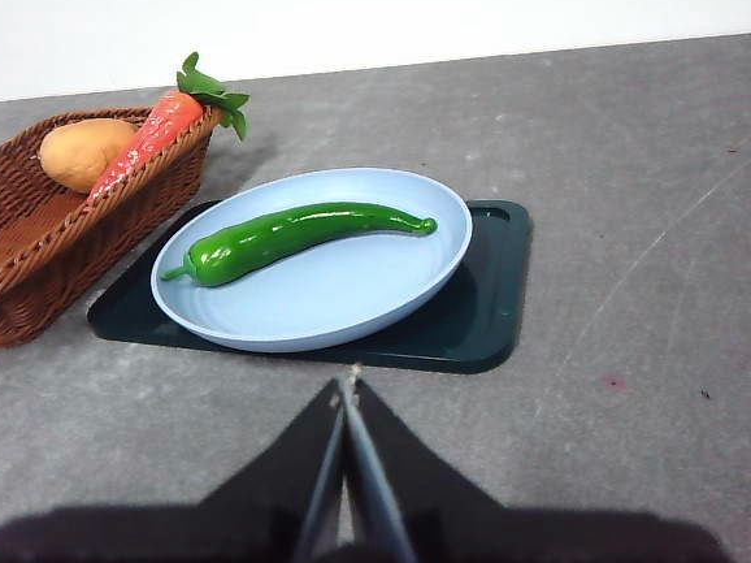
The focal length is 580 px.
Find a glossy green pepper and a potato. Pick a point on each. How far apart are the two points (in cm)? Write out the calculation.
Glossy green pepper: at (294, 235), depth: about 37.9 cm
Potato: at (83, 154), depth: about 47.7 cm
Offset in the image plane: about 19.4 cm
Depth offset = 47.7 - 37.9 = 9.8 cm
Straight-line distance = sqrt(offset in the image plane^2 + depth offset^2) = sqrt(19.4^2 + 9.8^2) = 21.7 cm
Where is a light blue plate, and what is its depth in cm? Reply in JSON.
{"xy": [335, 302], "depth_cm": 34.3}
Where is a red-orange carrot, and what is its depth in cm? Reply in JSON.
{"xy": [155, 129], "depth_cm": 46.8}
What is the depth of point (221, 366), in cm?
32.3
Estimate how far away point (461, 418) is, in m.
0.265
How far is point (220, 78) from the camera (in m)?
0.783
